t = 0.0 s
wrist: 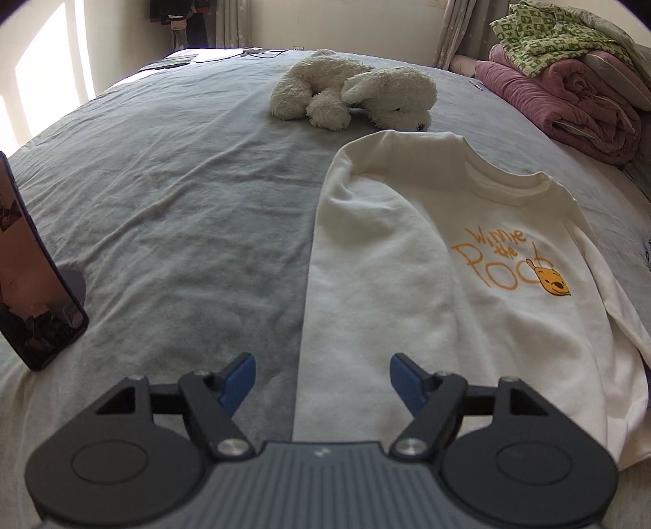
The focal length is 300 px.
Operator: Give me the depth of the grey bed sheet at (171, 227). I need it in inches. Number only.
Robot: 9.9
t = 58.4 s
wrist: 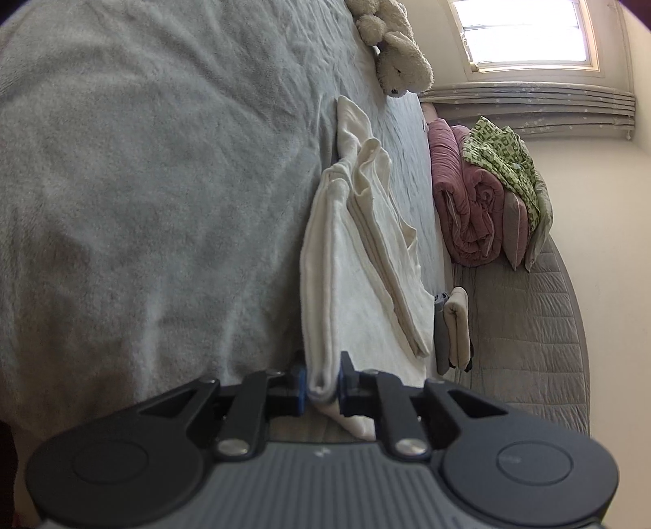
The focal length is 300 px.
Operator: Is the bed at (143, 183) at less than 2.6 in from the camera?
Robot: Nope.
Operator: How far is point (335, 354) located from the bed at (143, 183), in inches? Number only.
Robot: 4.1
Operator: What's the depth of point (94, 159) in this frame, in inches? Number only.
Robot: 2.7
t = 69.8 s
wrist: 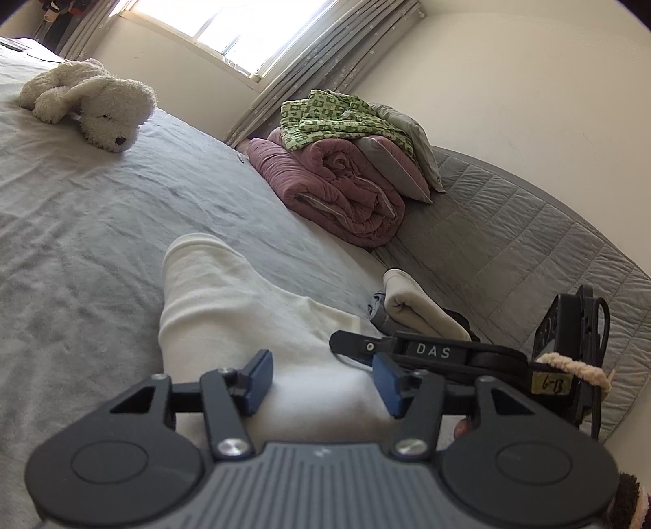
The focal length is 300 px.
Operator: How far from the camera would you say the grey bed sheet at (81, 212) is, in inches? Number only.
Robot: 7.9
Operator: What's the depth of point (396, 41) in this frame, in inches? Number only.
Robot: 79.5
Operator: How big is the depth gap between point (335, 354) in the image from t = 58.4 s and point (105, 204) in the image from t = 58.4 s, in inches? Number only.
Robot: 2.3
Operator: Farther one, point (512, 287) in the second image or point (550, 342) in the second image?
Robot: point (512, 287) in the second image
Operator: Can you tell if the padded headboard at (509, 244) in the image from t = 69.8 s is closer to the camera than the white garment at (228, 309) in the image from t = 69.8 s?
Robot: Nope.
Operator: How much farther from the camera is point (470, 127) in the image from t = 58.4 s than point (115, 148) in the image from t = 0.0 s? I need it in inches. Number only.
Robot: 67.8
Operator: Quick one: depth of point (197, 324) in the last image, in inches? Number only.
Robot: 5.7
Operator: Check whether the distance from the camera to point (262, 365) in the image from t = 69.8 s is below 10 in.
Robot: Yep.
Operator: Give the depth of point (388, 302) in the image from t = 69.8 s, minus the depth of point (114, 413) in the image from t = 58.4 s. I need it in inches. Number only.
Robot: 17.0
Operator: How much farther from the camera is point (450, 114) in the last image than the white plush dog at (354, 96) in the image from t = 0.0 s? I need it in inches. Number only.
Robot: 39.9
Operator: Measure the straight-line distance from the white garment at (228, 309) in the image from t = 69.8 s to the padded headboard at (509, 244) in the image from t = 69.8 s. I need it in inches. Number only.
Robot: 40.0
